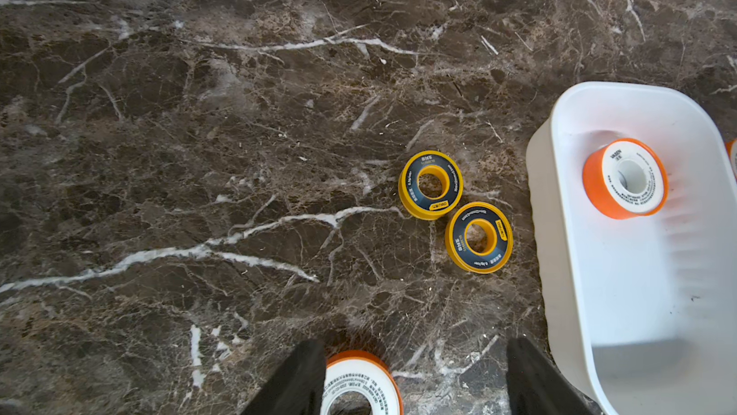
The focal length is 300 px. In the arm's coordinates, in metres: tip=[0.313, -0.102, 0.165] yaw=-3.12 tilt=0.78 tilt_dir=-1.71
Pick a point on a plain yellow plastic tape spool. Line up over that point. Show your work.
Plain yellow plastic tape spool: pixel (430, 163)
Where the gripper would land: (381, 309)
Gap right in the image ≈ 0.037 m
Gap up in the image ≈ 0.112 m
Image right, in the arm's axes = (cos(yaw), sin(yaw)) = (cos(-3.12), sin(-3.12)) = (-1.000, -0.022)
Image up, in the arm's axes = (-sin(yaw), cos(yaw)) = (0.022, -1.000)
Move = gap right × image right + gap up × image up = 0.037 × (-1.000, -0.022) + 0.112 × (0.022, -1.000) = (-0.035, -0.113) m
New position = tip + move = (0.313, -0.102) + (-0.035, -0.113) = (0.278, -0.215) m
Length of the move = √((-0.035)² + (-0.113)²) = 0.118 m
Lined up before the move (within 0.02 m)? 0.118 ≥ 0.02, so no
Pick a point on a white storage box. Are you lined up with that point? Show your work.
White storage box: pixel (666, 342)
Where the gripper would land: (381, 309)
Gap right in the image ≈ 0.252 m
Gap up in the image ≈ -0.029 m
Image right, in the arm's axes = (cos(yaw), sin(yaw)) = (cos(-3.12), sin(-3.12)) = (-1.000, -0.022)
Image up, in the arm's axes = (-sin(yaw), cos(yaw)) = (0.022, -1.000)
Move = gap right × image right + gap up × image up = 0.252 × (-1.000, -0.022) + (-0.029) × (0.022, -1.000) = (-0.253, 0.023) m
New position = tip + move = (0.313, -0.102) + (-0.253, 0.023) = (0.060, -0.079) m
Length of the move = √((-0.253)² + 0.023²) = 0.254 m
Lined up (within 0.02 m)? 0.254 ≥ 0.02, so no
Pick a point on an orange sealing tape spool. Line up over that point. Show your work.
Orange sealing tape spool: pixel (624, 177)
Where the gripper would land: (381, 309)
Gap right in the image ≈ 0.226 m
Gap up in the image ≈ 0.108 m
Image right, in the arm's axes = (cos(yaw), sin(yaw)) = (cos(-3.12), sin(-3.12)) = (-1.000, -0.022)
Image up, in the arm's axes = (-sin(yaw), cos(yaw)) = (0.022, -1.000)
Move = gap right × image right + gap up × image up = 0.226 × (-1.000, -0.022) + 0.108 × (0.022, -1.000) = (-0.224, -0.113) m
New position = tip + move = (0.313, -0.102) + (-0.224, -0.113) = (0.089, -0.215) m
Length of the move = √((-0.224)² + (-0.113)²) = 0.251 m
Lined up before the move (within 0.02 m)? 0.251 ≥ 0.02, so no
